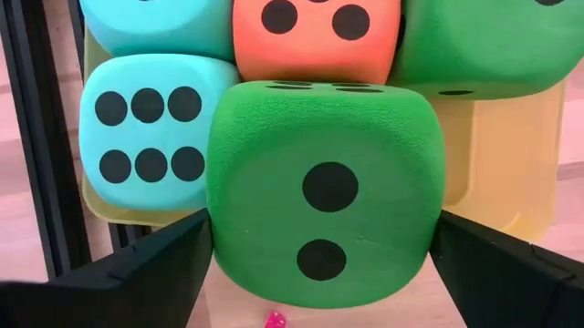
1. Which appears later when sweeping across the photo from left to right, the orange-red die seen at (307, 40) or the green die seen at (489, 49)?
the green die
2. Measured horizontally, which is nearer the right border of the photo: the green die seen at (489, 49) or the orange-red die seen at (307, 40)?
the green die
